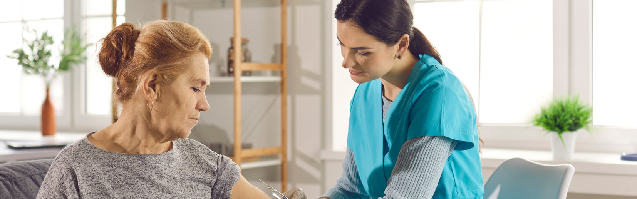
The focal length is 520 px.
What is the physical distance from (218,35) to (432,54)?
183 centimetres

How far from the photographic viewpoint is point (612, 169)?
2.23m

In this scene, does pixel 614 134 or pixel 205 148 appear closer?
pixel 205 148

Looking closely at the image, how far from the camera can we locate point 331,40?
107 inches

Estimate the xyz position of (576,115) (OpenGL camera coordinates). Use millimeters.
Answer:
(1141, -72, -2317)

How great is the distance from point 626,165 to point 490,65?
823 mm

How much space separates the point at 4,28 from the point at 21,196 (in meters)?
3.17

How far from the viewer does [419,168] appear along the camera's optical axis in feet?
3.63

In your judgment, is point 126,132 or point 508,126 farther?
point 508,126

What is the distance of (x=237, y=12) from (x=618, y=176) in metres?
1.86

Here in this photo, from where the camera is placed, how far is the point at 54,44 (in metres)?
3.63

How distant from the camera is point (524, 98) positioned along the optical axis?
2734 mm

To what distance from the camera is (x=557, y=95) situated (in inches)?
105

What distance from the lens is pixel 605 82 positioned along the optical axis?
2613 mm

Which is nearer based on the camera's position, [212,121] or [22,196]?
[22,196]

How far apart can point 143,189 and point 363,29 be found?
59cm

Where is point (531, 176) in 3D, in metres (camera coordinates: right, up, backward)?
(0.66, -0.24, -1.62)

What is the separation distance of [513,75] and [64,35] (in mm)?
2843

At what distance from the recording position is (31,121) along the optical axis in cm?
372

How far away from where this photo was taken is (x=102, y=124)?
3.53 m

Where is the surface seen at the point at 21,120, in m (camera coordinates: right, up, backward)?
(-2.18, -0.15, -3.75)
